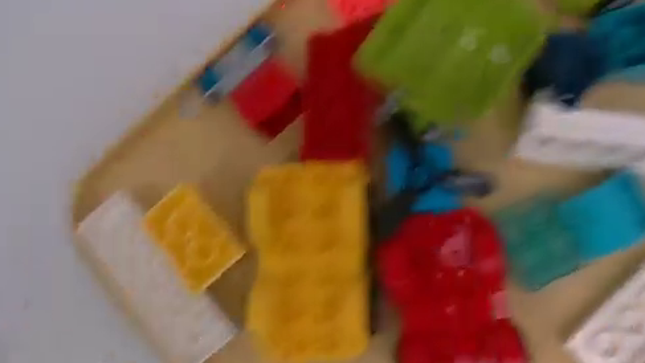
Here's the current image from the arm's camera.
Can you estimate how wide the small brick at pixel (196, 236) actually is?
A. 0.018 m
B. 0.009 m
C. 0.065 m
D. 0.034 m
D
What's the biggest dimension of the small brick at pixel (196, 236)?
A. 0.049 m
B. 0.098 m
A
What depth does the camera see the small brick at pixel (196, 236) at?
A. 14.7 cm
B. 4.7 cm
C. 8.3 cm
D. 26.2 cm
D
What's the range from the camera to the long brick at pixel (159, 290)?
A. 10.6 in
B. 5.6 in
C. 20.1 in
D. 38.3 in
A
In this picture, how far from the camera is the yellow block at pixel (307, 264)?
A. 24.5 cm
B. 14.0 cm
A
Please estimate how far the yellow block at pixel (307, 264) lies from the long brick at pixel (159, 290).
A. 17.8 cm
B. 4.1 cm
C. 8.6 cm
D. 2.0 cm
C
